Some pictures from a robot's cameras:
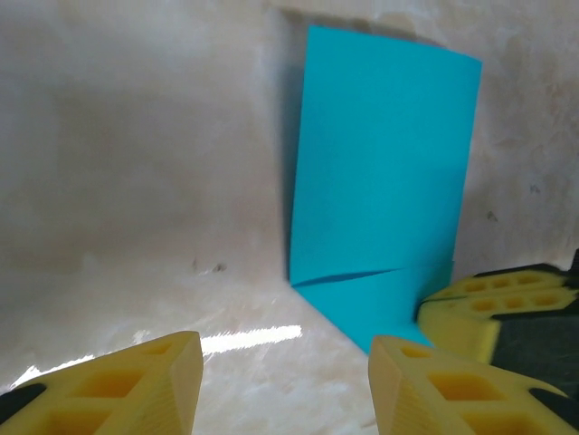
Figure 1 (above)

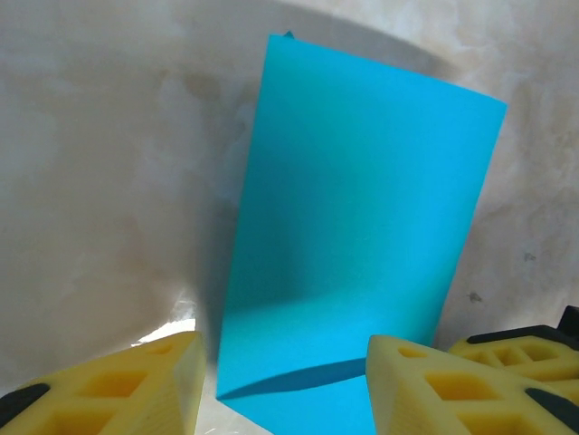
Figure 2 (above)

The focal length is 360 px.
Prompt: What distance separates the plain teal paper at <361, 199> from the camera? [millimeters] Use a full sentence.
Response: The depth of the plain teal paper at <361, 199> is 112 millimetres.

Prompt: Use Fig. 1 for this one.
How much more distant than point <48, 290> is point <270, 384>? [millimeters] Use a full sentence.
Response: The offset in depth of point <270, 384> relative to point <48, 290> is 45 millimetres.

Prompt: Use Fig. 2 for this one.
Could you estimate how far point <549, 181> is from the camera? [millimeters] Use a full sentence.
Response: Point <549, 181> has a depth from the camera of 204 millimetres.

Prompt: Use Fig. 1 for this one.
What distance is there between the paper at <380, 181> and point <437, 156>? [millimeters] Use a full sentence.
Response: The 3D distance between the paper at <380, 181> and point <437, 156> comes to 36 millimetres.

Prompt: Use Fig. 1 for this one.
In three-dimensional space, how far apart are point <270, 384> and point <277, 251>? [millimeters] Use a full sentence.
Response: The direct distance between point <270, 384> and point <277, 251> works out to 58 millimetres.

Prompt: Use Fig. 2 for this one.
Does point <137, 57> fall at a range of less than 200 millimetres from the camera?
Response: Yes

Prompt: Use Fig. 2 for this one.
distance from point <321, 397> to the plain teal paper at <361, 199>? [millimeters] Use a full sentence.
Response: Point <321, 397> and the plain teal paper at <361, 199> sit about 72 millimetres from each other.

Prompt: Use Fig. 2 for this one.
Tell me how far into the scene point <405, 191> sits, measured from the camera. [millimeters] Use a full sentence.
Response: Relative to the camera, point <405, 191> sits at a depth of 116 millimetres.

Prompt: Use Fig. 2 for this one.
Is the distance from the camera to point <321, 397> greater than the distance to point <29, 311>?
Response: Yes

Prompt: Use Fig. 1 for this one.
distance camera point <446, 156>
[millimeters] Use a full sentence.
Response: Along the camera's viewing axis, point <446, 156> is 176 millimetres out.

